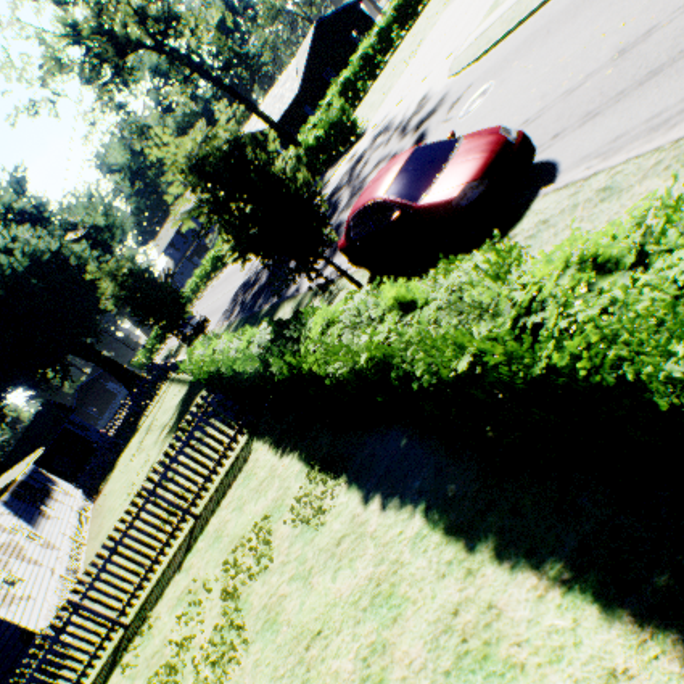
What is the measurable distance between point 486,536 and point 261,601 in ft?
13.9

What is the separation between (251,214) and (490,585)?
870 cm

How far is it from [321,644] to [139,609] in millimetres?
8262

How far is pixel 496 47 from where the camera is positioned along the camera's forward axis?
56.9ft

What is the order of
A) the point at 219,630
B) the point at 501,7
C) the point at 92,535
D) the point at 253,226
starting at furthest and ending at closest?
the point at 92,535, the point at 501,7, the point at 253,226, the point at 219,630

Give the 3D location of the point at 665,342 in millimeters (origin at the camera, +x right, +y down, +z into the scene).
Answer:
(1648, 20, 2779)

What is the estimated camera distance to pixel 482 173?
8843 mm

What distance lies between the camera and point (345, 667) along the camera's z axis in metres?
5.25

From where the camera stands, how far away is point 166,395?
34.3 metres

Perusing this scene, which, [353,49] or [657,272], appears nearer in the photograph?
[657,272]

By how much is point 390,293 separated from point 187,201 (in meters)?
7.00

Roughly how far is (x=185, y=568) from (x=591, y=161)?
10881 mm

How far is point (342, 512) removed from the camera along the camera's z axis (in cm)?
730

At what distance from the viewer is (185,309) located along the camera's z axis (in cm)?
2870

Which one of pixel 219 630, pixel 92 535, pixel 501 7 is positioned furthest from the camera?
pixel 92 535

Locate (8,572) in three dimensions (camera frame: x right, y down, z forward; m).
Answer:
(-11.78, 8.12, 16.59)

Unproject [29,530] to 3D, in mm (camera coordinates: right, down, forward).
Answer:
(-13918, 8385, 21196)

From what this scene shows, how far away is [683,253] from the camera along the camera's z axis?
289cm

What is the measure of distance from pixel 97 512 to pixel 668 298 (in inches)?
1229

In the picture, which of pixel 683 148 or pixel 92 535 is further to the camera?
pixel 92 535

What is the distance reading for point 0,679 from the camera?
45.1ft

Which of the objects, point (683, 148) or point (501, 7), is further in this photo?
point (501, 7)

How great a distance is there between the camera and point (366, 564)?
611 centimetres
